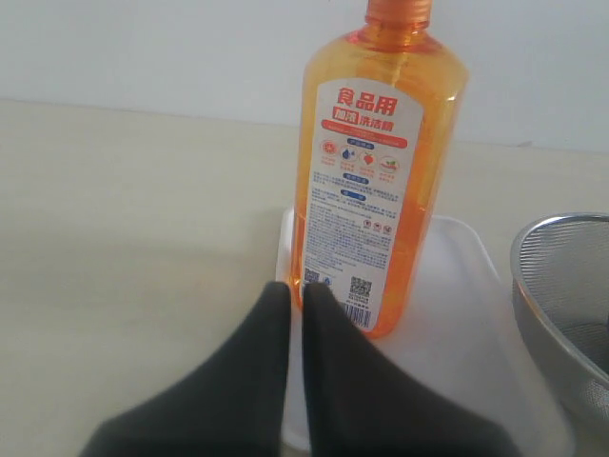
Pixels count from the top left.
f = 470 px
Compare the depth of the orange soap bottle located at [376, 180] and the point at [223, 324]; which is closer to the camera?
orange soap bottle located at [376, 180]
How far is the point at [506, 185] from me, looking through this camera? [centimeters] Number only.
57.2
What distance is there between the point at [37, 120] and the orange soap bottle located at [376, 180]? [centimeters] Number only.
48.5
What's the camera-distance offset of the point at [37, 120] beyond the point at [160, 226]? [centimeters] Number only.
14.8
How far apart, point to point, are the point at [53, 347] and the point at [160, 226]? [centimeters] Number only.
14.4
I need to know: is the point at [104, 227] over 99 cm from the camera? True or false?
false
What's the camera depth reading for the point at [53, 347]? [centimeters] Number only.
31.3
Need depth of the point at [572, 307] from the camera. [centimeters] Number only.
39.2
